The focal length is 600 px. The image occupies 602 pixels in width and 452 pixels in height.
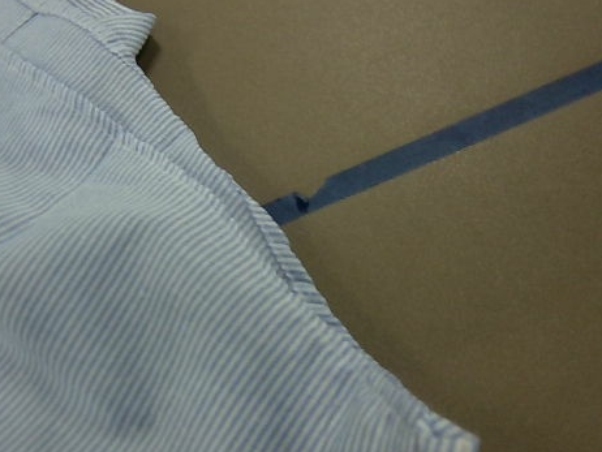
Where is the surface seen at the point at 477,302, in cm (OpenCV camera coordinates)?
(5.1, 2.2, 18.1)

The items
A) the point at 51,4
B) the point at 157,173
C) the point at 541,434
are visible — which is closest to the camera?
the point at 541,434

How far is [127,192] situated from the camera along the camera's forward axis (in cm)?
20.1

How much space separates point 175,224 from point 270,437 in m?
0.069

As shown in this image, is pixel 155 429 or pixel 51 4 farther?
pixel 51 4

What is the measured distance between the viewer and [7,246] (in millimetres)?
186

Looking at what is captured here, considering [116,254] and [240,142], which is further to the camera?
[240,142]

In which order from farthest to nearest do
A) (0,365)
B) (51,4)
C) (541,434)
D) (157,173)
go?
(51,4) > (157,173) > (0,365) > (541,434)

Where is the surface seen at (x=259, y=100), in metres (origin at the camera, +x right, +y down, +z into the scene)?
(-0.016, -0.048, 0.227)

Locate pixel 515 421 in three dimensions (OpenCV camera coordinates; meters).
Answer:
(0.056, 0.051, 0.166)

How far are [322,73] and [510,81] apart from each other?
6.6cm

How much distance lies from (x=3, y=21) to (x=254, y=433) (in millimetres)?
219

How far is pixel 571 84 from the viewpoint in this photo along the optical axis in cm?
20.4

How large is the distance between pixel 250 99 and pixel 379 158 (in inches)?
2.23

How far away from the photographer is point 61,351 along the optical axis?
0.175 m

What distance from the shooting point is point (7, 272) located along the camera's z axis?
180mm

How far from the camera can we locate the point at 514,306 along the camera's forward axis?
179 mm

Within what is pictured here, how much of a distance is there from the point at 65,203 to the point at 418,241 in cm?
11.8

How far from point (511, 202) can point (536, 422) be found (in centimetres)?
6.4

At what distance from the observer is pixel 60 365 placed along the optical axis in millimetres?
176

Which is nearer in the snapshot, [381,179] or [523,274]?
[523,274]

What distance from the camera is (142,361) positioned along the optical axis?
0.175 metres

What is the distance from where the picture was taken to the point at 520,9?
0.221 meters
